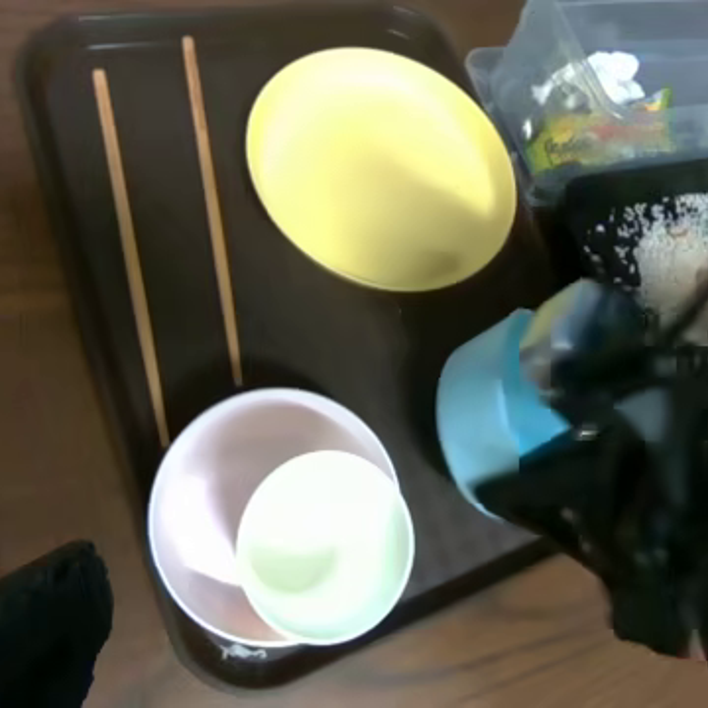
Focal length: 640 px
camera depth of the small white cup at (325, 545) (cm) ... 26.6
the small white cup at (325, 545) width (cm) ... 7.4
